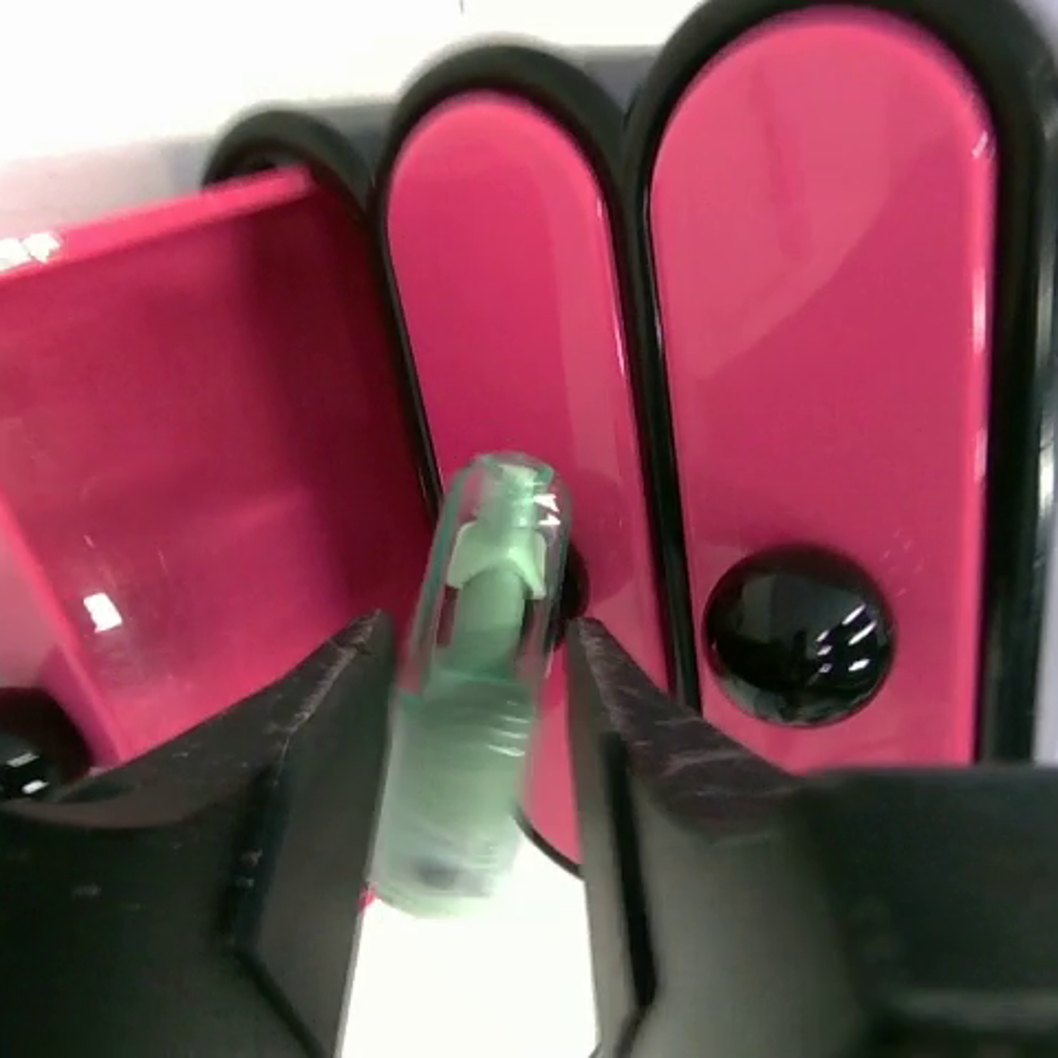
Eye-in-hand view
the translucent green highlighter @ (477,649) depth value: 153 mm.
the smaller knob @ (796,618) aperture needed: 30 mm.
range the smaller knob @ (796,618) to the translucent green highlighter @ (477,649): 54 mm.
the smaller knob @ (796,618) camera range: 134 mm.
